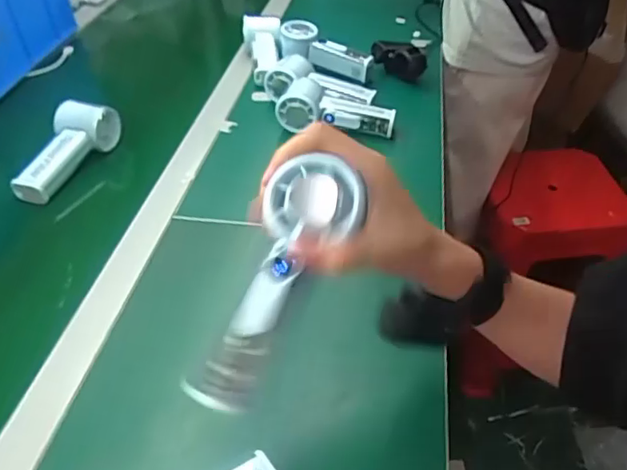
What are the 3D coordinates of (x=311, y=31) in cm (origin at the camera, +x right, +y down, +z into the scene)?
(-0.3, -31.8, 90.3)

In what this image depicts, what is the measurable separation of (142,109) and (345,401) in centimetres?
147.5

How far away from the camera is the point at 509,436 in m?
1.26

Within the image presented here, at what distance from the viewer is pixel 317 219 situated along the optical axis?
332 millimetres

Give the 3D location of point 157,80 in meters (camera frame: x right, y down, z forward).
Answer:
(-0.450, -0.449, 1.716)

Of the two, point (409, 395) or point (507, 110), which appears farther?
point (507, 110)

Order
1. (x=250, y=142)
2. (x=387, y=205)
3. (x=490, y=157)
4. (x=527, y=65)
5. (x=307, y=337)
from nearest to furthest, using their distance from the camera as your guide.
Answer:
(x=387, y=205) < (x=307, y=337) < (x=250, y=142) < (x=527, y=65) < (x=490, y=157)

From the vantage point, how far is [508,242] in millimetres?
1084

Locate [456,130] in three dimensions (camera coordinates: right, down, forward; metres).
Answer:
(0.262, -0.192, 1.044)

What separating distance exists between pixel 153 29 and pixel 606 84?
1.12 metres

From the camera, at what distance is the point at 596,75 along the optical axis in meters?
1.25

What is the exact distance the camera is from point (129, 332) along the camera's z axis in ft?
1.81

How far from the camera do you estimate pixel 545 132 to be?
4.280ft

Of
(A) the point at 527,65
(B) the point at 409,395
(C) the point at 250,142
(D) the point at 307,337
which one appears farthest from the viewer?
(A) the point at 527,65

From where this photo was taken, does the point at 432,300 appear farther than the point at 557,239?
No

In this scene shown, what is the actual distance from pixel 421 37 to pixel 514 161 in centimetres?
33.6

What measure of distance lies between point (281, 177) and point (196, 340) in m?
0.29

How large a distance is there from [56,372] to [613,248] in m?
0.97

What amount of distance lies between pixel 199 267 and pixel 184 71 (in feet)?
4.20

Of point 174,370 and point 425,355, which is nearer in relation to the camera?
point 425,355

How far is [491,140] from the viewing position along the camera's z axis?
3.600 feet

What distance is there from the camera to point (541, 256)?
1.09 metres

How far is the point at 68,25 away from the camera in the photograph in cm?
105.5
